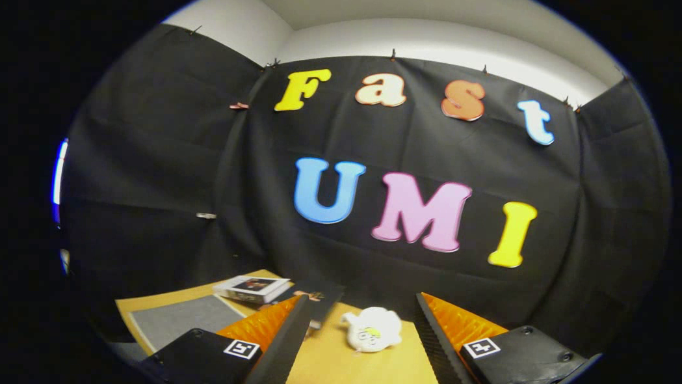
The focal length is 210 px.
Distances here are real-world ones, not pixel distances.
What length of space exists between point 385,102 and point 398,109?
0.087 m

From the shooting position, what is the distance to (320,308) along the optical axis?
528 millimetres

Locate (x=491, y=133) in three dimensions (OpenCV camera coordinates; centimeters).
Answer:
(66.1, -32.3, 75.5)

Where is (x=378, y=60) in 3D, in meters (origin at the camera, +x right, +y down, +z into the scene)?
(0.179, -0.887, 1.006)

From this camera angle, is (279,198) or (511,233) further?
(279,198)

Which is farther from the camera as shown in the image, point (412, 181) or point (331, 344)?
point (412, 181)

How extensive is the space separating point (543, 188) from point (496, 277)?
511mm

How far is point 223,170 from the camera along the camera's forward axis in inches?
45.07

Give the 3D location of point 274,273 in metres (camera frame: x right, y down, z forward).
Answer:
(-0.364, 0.477, 1.007)

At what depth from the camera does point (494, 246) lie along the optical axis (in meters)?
0.677

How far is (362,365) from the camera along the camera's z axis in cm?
37.7

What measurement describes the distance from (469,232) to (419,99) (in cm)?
73.2

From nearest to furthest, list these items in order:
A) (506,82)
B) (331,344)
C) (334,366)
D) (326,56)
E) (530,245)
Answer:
1. (334,366)
2. (331,344)
3. (530,245)
4. (506,82)
5. (326,56)

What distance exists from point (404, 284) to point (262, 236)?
0.731 meters

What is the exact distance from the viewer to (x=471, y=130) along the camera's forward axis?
2.592 feet

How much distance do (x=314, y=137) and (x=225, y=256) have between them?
2.985ft

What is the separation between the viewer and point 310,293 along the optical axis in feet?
2.010

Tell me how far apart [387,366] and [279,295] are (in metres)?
0.402

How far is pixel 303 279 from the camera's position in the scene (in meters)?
0.728

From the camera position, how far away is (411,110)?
2.914 feet

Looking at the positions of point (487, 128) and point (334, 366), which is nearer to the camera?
point (334, 366)

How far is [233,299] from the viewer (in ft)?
2.073

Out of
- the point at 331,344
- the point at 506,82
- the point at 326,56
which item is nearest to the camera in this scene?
the point at 331,344
